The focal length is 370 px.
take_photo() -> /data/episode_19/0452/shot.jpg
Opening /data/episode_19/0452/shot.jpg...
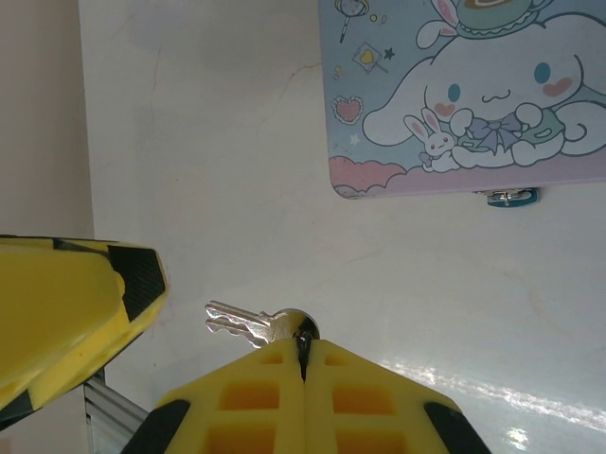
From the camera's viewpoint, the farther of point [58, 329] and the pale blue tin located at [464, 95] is the pale blue tin located at [464, 95].
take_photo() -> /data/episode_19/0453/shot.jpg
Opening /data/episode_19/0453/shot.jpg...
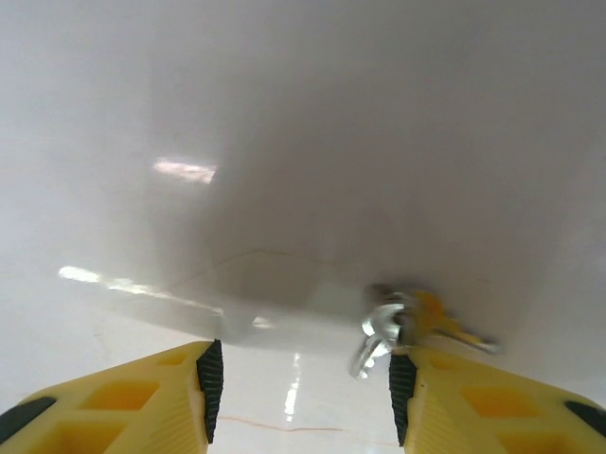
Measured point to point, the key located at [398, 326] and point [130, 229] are 0.067 m apart.
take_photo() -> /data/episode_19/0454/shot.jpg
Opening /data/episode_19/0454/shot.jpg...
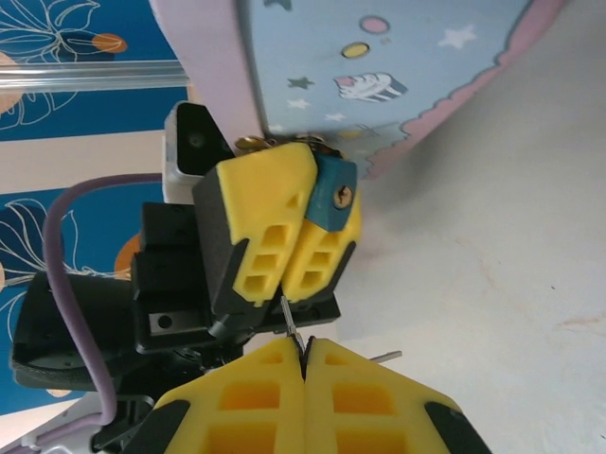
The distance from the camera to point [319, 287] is 0.164 m.
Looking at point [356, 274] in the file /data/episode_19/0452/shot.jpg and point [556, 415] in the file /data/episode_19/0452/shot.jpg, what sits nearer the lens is point [556, 415] in the file /data/episode_19/0452/shot.jpg.
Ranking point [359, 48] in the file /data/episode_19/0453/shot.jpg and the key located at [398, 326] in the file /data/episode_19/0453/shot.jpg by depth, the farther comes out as the key located at [398, 326] in the file /data/episode_19/0453/shot.jpg.
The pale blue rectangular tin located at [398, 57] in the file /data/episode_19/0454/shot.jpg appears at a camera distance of 0.082 m.
